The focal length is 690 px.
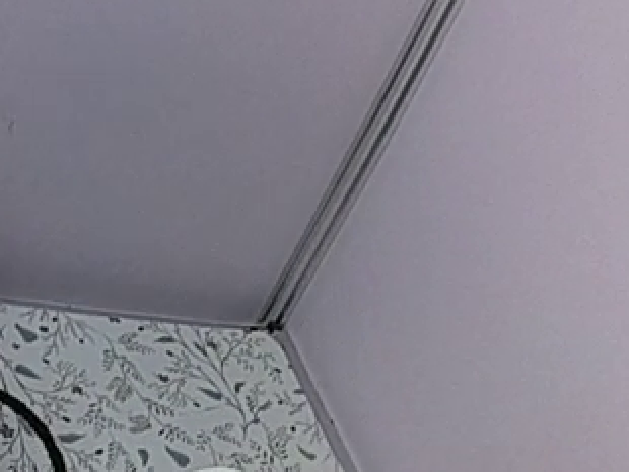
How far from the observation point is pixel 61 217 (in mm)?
802

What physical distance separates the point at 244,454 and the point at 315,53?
0.474m

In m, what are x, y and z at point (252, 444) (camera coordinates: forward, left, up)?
(0.770, 0.069, -0.240)

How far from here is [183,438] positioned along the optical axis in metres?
0.727

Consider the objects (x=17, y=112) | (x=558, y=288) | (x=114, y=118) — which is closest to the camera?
(x=558, y=288)

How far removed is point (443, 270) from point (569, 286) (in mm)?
175

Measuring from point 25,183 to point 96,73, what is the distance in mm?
159

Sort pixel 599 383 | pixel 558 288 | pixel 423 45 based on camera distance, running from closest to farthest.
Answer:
1. pixel 599 383
2. pixel 558 288
3. pixel 423 45

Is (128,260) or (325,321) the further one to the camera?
(325,321)

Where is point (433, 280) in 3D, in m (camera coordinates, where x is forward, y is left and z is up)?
(0.784, -0.136, -0.051)

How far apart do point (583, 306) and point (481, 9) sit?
1.223 ft

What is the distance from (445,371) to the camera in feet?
2.451

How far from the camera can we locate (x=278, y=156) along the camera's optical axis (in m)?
0.874

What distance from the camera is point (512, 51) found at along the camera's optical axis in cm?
72.9

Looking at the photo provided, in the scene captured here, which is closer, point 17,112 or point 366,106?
point 17,112

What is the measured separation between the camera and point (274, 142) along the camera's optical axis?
2.814 ft

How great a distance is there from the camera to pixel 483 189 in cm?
74.1

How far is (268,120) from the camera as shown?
834mm

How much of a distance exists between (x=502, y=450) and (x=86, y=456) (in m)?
0.418

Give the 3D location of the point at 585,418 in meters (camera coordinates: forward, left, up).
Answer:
(0.590, -0.250, -0.167)

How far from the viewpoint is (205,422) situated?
76.7cm

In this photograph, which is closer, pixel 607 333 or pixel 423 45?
pixel 607 333

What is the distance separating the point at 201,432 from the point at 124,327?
0.176m
